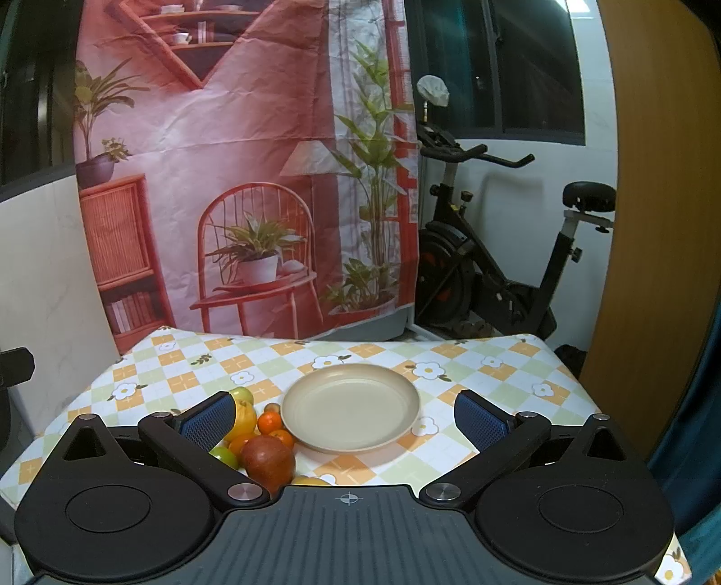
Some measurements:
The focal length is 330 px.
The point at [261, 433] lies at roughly 444 mm from the camera.
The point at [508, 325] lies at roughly 1306 mm from the camera.
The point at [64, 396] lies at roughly 784 mm from the camera.
